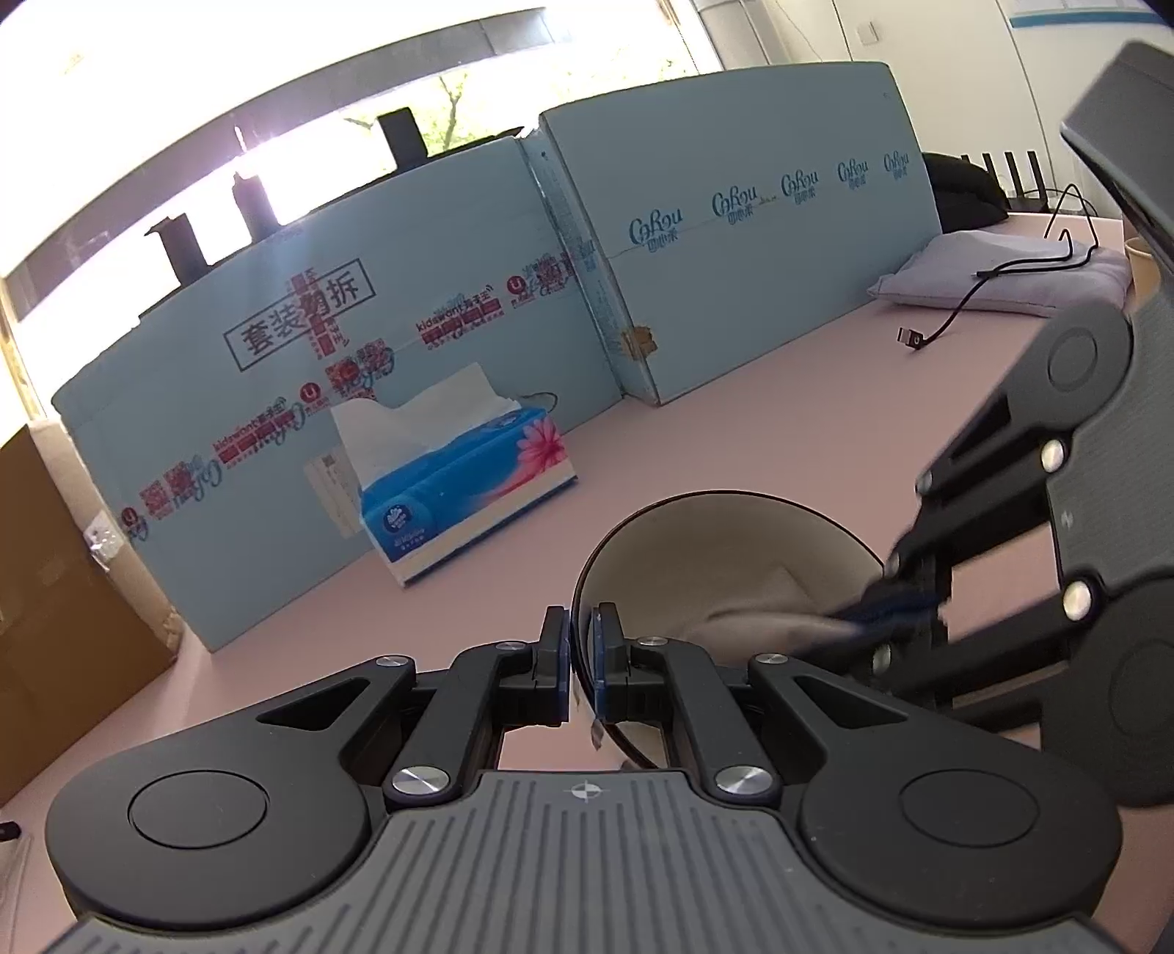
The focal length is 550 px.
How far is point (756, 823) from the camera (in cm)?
4.9
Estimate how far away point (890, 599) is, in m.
0.14
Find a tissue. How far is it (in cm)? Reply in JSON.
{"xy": [446, 465], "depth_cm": 38.0}
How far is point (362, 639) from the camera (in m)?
0.35
